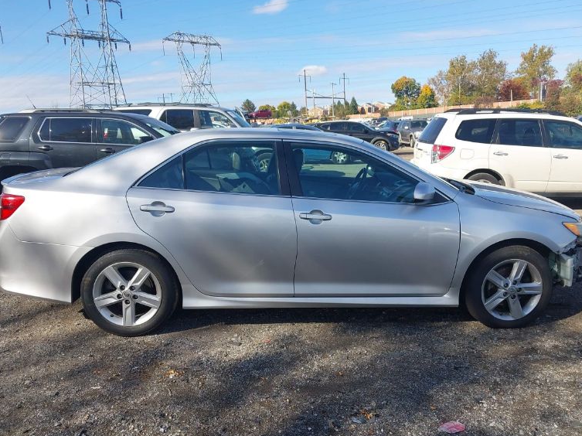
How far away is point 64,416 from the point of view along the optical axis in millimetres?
3205

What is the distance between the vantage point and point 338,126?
2589 centimetres

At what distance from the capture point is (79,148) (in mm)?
9356

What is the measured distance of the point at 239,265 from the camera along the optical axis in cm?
417

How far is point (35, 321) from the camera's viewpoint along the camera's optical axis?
4.67m

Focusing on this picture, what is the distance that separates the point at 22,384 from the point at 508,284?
362 centimetres

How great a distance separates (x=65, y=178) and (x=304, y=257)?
6.58 ft

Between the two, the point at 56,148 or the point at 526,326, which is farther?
the point at 56,148

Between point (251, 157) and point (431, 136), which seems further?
point (431, 136)

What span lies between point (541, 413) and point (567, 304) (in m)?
2.10

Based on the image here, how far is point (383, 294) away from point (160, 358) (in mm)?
1756

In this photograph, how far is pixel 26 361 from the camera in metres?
3.93

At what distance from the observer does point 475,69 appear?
72.7 meters

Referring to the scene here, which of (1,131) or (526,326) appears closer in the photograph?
(526,326)

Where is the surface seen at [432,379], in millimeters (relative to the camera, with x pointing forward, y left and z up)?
(3563, -935, -1070)

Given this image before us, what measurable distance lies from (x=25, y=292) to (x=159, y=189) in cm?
133

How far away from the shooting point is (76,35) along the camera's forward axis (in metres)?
45.6

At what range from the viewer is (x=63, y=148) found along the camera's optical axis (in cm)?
934

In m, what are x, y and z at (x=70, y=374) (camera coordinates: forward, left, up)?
(3.72, 1.50, -1.07)

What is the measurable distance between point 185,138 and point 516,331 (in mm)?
3098

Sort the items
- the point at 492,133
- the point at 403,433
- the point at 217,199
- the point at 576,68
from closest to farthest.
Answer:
the point at 403,433
the point at 217,199
the point at 492,133
the point at 576,68

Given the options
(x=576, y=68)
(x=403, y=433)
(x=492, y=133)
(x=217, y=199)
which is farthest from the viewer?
(x=576, y=68)

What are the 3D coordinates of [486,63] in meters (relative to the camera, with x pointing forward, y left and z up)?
(71.26, -25.67, 20.34)
